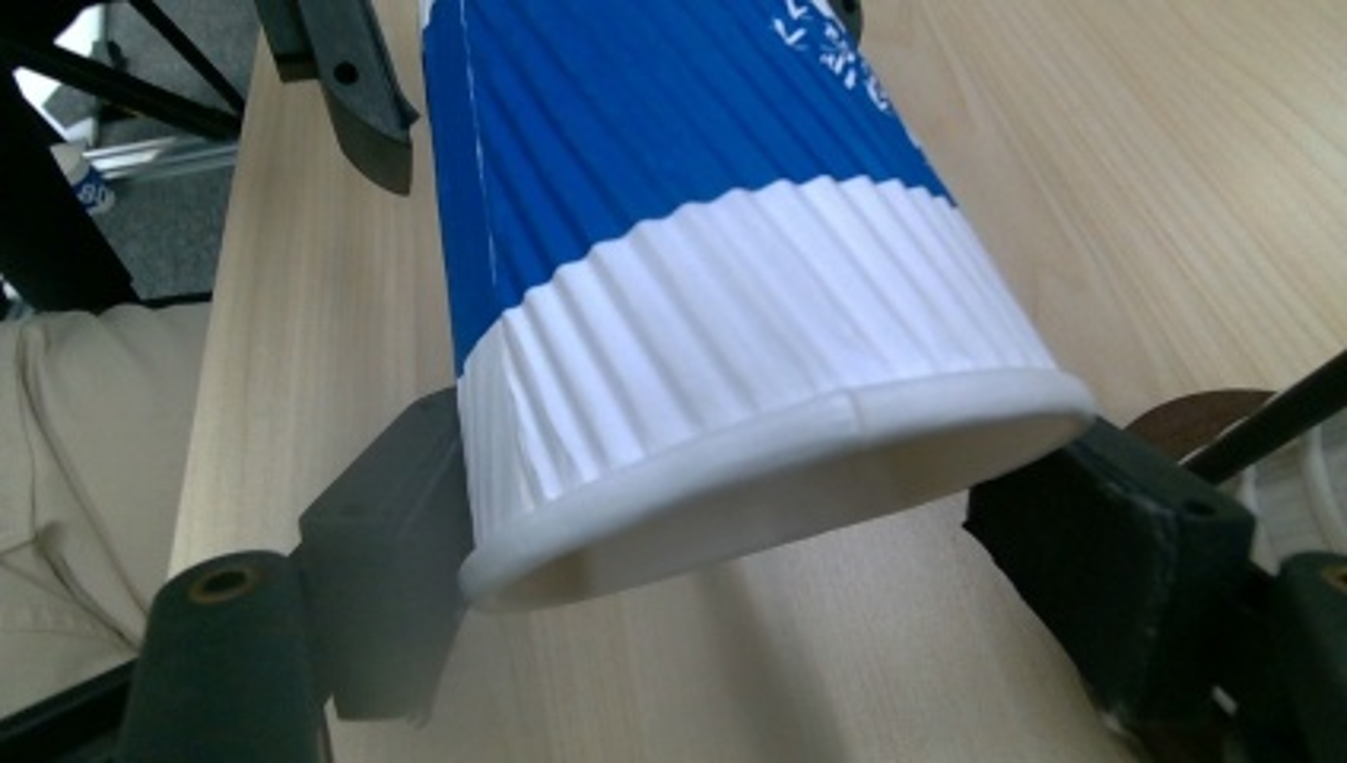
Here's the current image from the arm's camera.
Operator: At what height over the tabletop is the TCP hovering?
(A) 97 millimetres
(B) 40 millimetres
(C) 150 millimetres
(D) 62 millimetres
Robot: D
